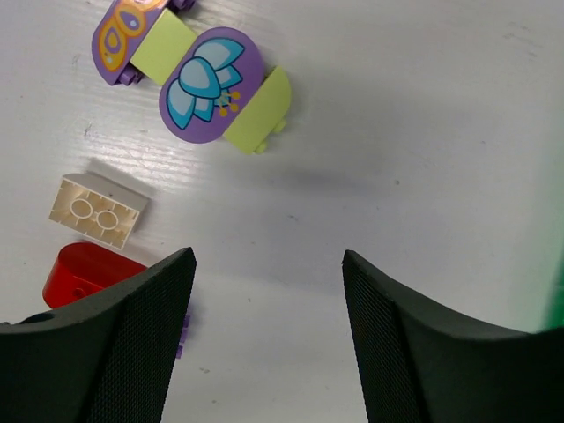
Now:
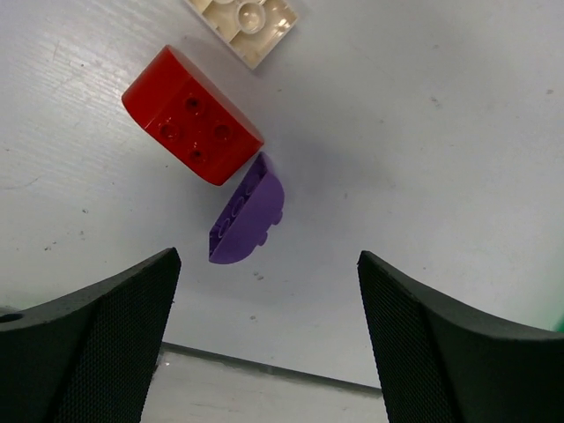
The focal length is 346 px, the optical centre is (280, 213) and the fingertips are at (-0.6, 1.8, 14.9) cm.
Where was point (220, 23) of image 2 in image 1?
[89, 229]
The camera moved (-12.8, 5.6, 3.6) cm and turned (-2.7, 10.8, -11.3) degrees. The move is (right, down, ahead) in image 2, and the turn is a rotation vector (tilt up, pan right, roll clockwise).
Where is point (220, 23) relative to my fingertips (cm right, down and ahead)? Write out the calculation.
Same point in image 1: (89, 229)
Lens distortion: small
With the camera's turn undone = (89, 229) rotated by (2.7, -10.8, 11.3) degrees = (-5, 164)
Disparity in x = -5 - 220 = -225 px
Pixels from centre = -5 - 280 = -285 px
Depth = (focal length * move right - pixels from centre * move ahead) / disparity = (346 * (-12.8) - (-285) * 3.6) / (-225) = (-4428.8 - (-1026)) / (-225) = -3402.8 / (-225) = 15.1 cm
Right of the camera = (x - centre x) * depth / focal length = (220 - 280) * 15.1 / 346 = -2.6 cm
Down from the camera = (y - centre y) * depth / focal length = (23 - 213) * 15.1 / 346 = -8.3 cm
Offset = (right, down, depth) - fingertips = (-2.6, -8.3, 15.1) - (-0.6, 1.8, 14.9) = (-2.0, -10.1, 0.2) cm
Between the fingers? no
